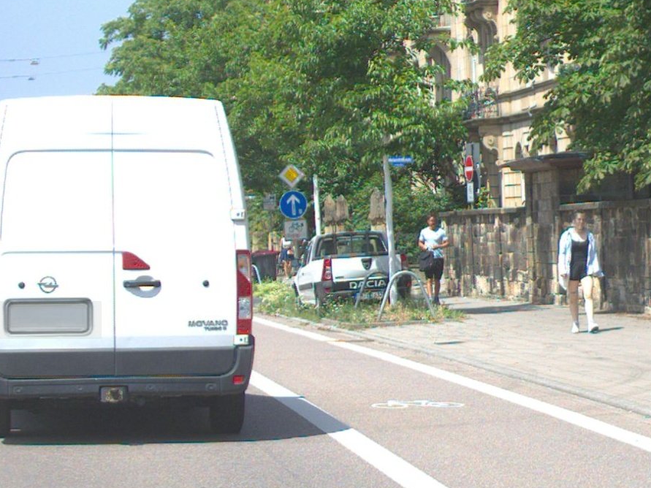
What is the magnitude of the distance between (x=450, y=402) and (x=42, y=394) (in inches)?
161

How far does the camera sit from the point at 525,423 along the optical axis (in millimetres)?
18751

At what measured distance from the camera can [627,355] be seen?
2606 cm

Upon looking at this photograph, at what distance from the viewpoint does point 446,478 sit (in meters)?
14.9

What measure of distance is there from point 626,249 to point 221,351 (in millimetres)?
23262

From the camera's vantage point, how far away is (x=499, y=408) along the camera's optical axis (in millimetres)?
20132

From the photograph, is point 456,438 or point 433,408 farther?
point 433,408

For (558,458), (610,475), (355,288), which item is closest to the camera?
(610,475)

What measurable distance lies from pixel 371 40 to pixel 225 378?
79.7ft

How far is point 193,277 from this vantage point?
1755cm

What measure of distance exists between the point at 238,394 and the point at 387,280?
25966 mm

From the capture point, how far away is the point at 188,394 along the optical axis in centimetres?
1844

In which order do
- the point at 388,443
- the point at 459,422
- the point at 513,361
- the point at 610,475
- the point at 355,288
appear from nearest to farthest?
the point at 610,475 → the point at 388,443 → the point at 459,422 → the point at 513,361 → the point at 355,288

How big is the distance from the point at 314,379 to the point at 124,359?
642 cm

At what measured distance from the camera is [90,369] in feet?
57.3

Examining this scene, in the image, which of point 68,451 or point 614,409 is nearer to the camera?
point 68,451

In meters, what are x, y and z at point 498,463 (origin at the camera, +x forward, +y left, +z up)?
(15.81, -1.10, -1.38)

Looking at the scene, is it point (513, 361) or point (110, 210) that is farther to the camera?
point (513, 361)

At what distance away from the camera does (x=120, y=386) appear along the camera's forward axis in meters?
17.4

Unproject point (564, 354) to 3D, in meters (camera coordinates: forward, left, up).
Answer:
(26.83, -2.56, -1.18)

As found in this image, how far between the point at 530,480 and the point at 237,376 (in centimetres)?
335

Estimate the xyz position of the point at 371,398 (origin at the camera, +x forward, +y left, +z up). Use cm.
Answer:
(2128, -39, -130)

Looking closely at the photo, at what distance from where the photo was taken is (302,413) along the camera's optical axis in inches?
781
